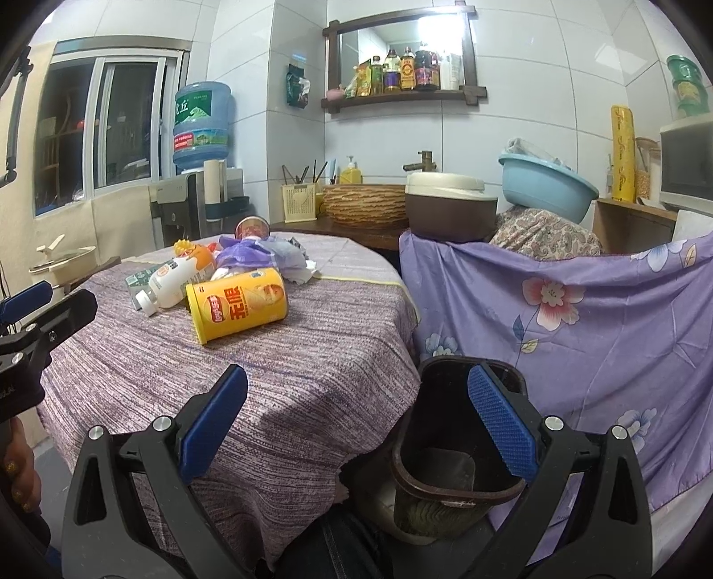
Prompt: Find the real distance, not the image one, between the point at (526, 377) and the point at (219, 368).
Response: around 59.1 cm

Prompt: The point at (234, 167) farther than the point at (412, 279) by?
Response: around 31.2 cm

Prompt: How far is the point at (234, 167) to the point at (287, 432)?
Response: around 117.8 cm

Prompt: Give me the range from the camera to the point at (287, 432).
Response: around 21.0 cm

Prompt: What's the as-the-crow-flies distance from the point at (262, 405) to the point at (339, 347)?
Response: around 10.9 cm

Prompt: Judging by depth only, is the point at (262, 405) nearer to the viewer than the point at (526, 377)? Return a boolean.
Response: true

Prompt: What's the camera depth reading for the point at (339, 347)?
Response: around 28.6 cm

